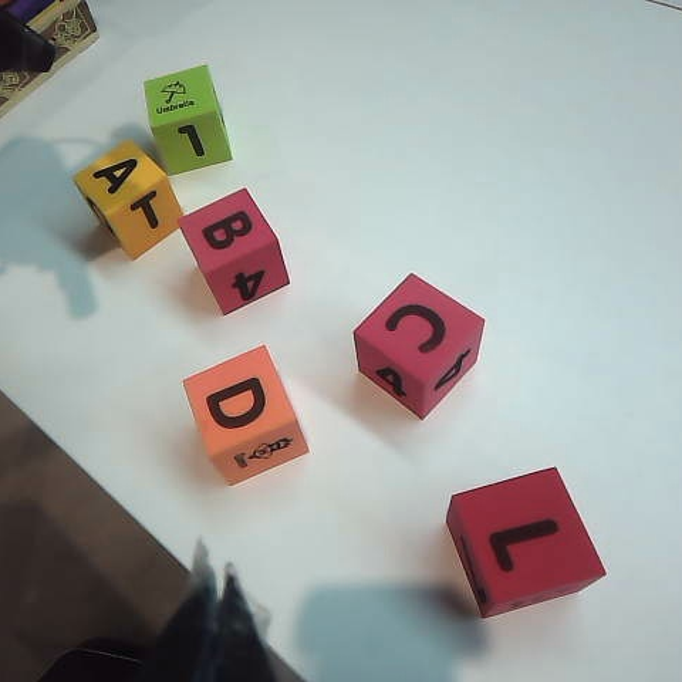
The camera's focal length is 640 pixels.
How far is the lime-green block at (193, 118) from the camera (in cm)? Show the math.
Actual size ≈ 5.2 cm
Edges: (152, 129), (221, 111)
Apparent size = √((221 − 152)² + (129 − 111)²) = 71 px
Depth = focal length × actual size / apparent size = 640 × 5.2 / 71 = 46.9 cm
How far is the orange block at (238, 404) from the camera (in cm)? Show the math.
Actual size ≈ 6.7 cm
Edges: (222, 363), (266, 470)
Apparent size = √((266 − 222)² + (470 − 363)²) = 116 px
Depth = focal length × actual size / apparent size = 640 × 6.7 / 116 = 37.0 cm
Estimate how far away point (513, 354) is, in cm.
39.0
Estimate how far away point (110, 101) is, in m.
0.567
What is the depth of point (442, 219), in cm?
44.6
